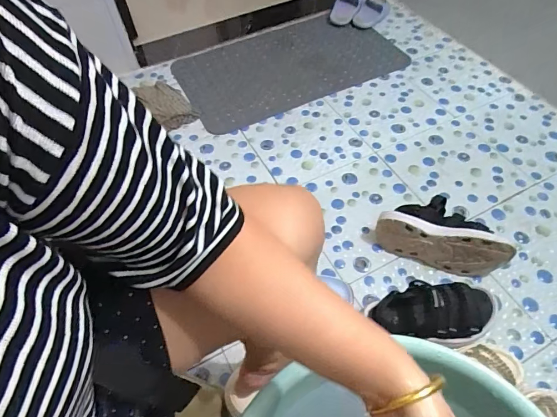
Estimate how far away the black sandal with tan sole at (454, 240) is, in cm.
83.7
